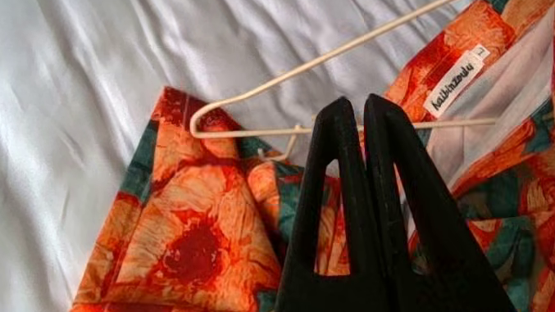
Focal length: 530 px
point <207, 165> z distance from camera (inches)	13.1
point <211, 67> distance from point <300, 128> (inches)	3.1
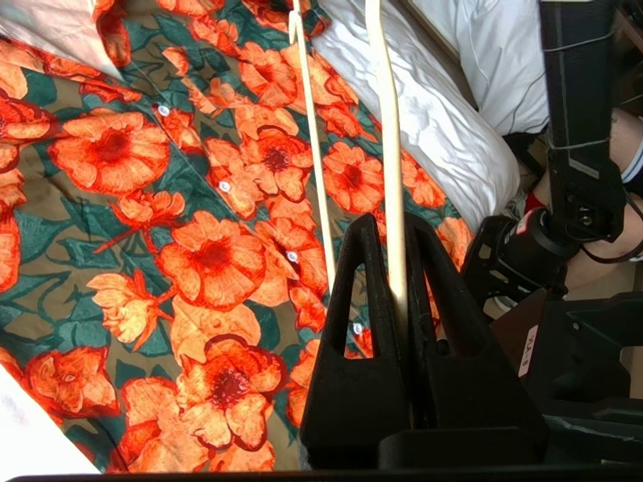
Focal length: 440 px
the shirt near <122, 201> z distance from camera (inches)	16.7
the shirt near <122, 201> distance from point <208, 295> (inches)	4.8
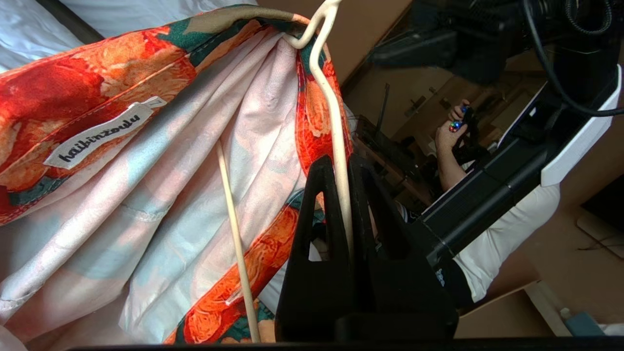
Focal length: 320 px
point <141, 118> z distance from camera (inches)	5.1
point <141, 118> distance from the white neck label near <97, 133> (inches)	0.7
